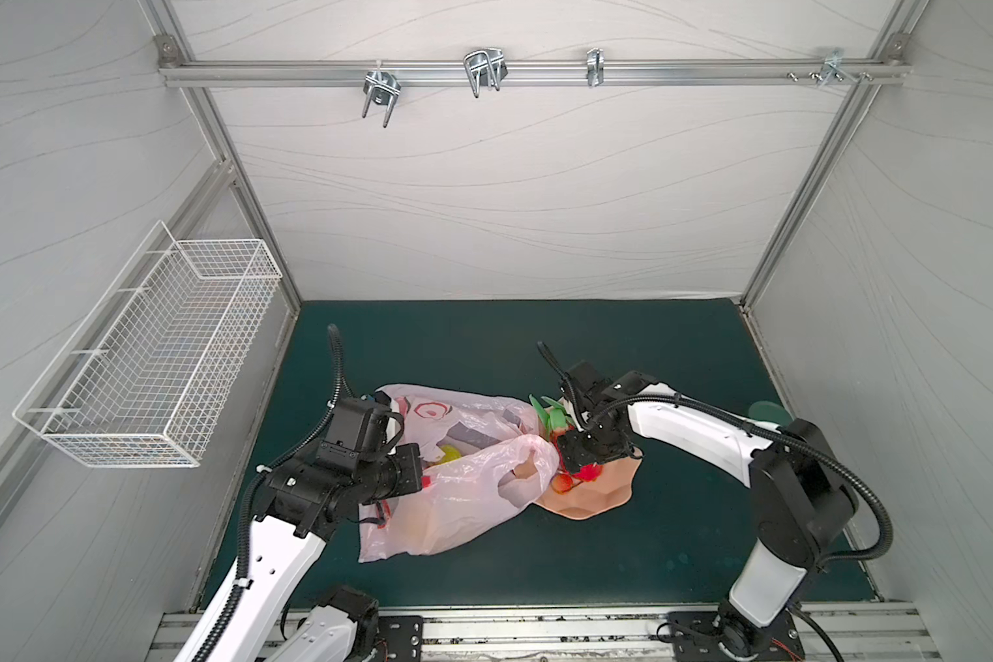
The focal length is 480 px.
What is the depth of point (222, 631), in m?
0.409
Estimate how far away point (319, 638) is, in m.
0.585
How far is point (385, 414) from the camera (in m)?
0.574
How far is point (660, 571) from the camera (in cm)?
82.2
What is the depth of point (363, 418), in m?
0.541
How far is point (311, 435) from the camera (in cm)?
55.0
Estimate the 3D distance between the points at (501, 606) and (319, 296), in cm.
87.4
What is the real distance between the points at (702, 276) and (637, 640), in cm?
84.8
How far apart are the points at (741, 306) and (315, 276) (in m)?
1.121
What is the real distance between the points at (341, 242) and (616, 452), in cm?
78.1
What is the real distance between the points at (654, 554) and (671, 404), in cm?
38.9
